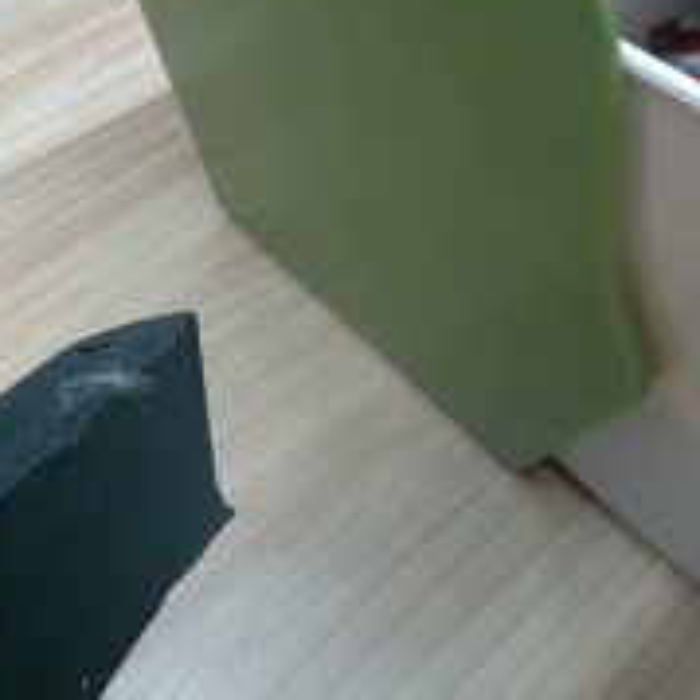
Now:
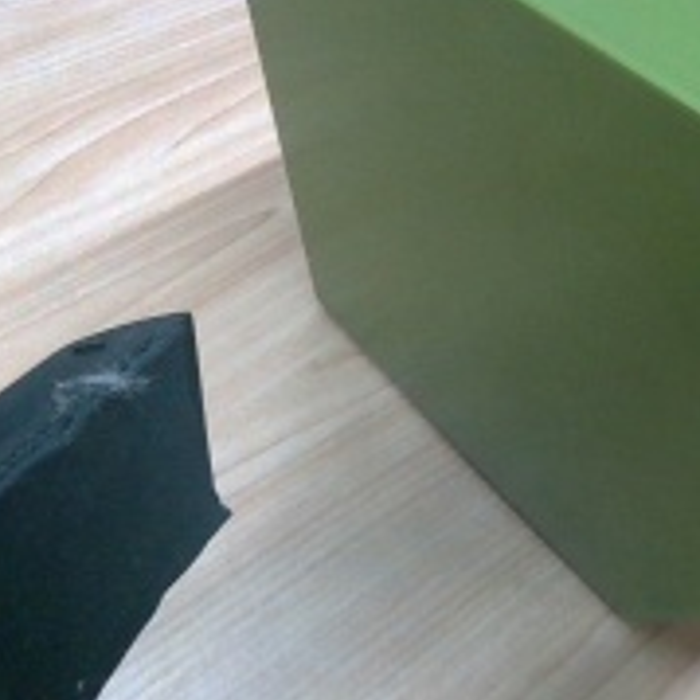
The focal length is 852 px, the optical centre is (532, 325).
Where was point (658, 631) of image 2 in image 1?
[552, 481]
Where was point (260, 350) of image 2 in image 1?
[166, 257]
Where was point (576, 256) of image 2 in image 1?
[387, 69]
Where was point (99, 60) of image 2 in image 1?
[7, 5]
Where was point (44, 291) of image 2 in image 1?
out of view
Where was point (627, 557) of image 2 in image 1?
[500, 395]
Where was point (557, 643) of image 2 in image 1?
[453, 498]
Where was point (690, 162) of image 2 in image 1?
out of view
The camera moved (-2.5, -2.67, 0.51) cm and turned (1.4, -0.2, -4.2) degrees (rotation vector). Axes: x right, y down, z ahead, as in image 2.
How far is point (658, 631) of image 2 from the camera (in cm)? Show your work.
In image 1: (552, 481)
Lens distortion: small
With the camera's turn undone = (552, 481) rotated by (-1.4, 0.2, 4.2) degrees = (543, 504)
Shift in y = 504 - 631 = -127 px
Pixels from centre = 504 - 325 = 179 px
Depth = (focal length * move down - pixels from centre * move ahead) / shift = (852 * (-2.67) - 179 * 0.51) / (-127) = (-2274.84 - 91.29) / (-127) = -2366.13 / (-127) = 18.6 cm
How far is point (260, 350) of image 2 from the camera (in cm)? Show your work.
In image 1: (166, 257)
Lens distortion: small
With the camera's turn undone = (166, 257) rotated by (-1.4, 0.2, 4.2) degrees = (175, 252)
Shift in y = 252 - 350 = -98 px
Pixels from centre = 252 - 325 = -73 px
Depth = (focal length * move down - pixels from centre * move ahead) / shift = (852 * (-2.67) - (-73) * 0.51) / (-98) = (-2274.84 - (-37.23)) / (-98) = -2237.61 / (-98) = 22.8 cm
